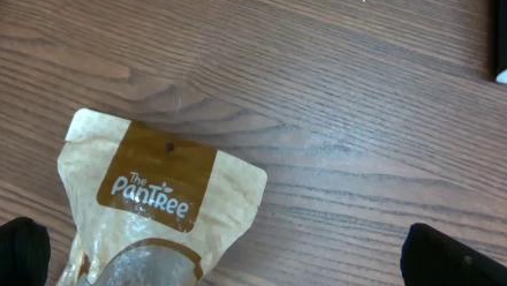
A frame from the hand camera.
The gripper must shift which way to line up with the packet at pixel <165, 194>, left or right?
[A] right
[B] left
B
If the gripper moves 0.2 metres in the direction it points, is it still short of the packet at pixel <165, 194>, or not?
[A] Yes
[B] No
B
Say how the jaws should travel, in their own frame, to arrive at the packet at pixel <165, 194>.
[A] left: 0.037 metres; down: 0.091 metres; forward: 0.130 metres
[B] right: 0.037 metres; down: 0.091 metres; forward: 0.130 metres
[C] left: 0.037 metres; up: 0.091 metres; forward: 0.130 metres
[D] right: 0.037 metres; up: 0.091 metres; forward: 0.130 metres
A
